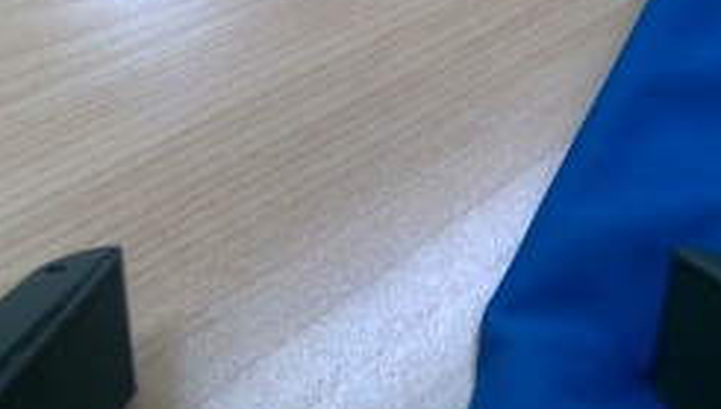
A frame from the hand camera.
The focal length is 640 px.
How far does the surface at x=104, y=175 lie from the point of view of this shot in centimetres?
12.4 centimeters

How far back from the lens is the surface at x=672, y=401 in centimetres?
8.7 centimeters

Depth estimate for the surface at x=528, y=286, please. Give it in centimetres.
9.6 centimeters

What's the depth of the surface at x=166, y=372 in this frame in centimetres?
10.3 centimeters

